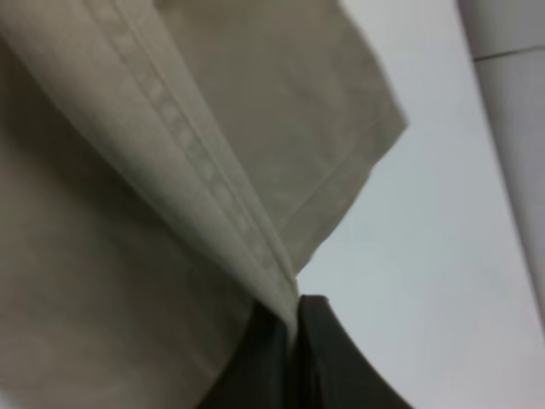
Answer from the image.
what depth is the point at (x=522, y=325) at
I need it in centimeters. Roughly 52.1 cm.
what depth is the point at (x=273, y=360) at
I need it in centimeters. Roughly 9.0 cm.
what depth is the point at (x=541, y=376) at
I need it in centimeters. Roughly 54.7 cm.
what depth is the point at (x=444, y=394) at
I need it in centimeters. Roughly 46.5 cm.
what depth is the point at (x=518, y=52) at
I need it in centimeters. Roughly 42.5 cm.
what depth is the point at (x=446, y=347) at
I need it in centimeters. Roughly 46.2 cm.
